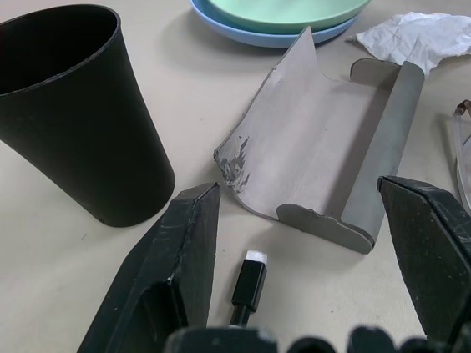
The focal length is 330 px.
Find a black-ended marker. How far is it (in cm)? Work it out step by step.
Pixel: (245, 298)
Endpoints: (235, 285), (261, 292)
Apparent size = sqrt((261 - 235)^2 + (292 - 285)^2) = 27 px
Physical size ≈ 1.4 cm
Distance = focal length * physical size / apparent size = 330 * 1.4 / 27 = 17.1 cm
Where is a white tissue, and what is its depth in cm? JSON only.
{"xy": [420, 39], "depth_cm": 31.8}
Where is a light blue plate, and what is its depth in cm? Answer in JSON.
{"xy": [205, 10], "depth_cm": 34.2}
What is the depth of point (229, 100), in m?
0.292
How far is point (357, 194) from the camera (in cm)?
19.0
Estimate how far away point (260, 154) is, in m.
0.240
